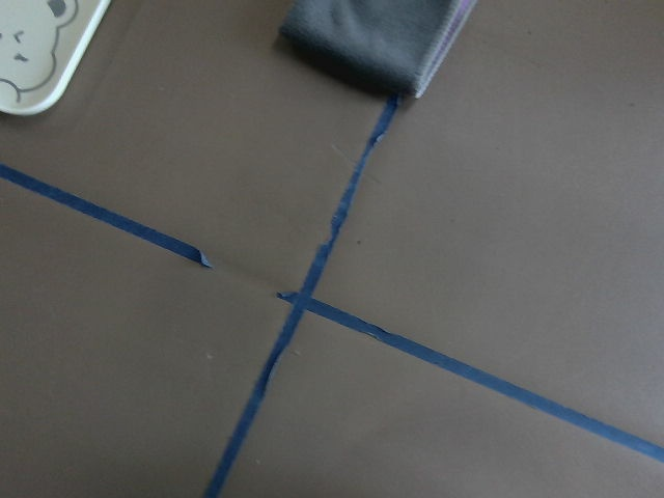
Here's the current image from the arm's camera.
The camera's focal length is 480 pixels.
Tell me how far into the scene the spot at pixel (419, 333) sits, measured from the camera. roughly 362 millimeters
I'd like the distance from the camera to the spot at pixel (3, 300). roughly 358 millimeters
Tell me the distance from the camera to the spot at pixel (278, 268). roughly 364 millimeters
Could you estimate how far the spot at pixel (192, 329) is from the camera? roughly 359 millimeters
depth from camera for the spot at pixel (529, 302) roughly 366 millimeters
Estimate the camera's range to the spot at pixel (455, 364). roughly 361 millimeters
